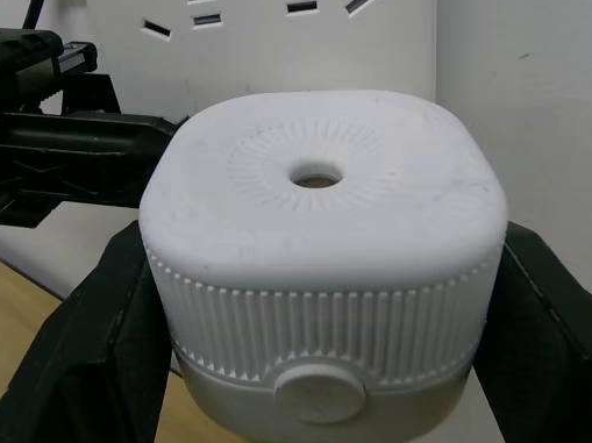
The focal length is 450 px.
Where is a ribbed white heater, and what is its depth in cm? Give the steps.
Location: (323, 228)
Endpoints: (152, 268), (496, 268)
Apparent size = 496 − 152 = 344 px
Real size ≈ 4.9 cm
Distance from the camera = focal length × real size ÷ apparent size = 450 × 4.9 ÷ 344 = 6.4 cm
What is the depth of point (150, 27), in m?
0.12
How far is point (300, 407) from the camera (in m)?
0.07
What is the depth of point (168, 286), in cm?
6.6
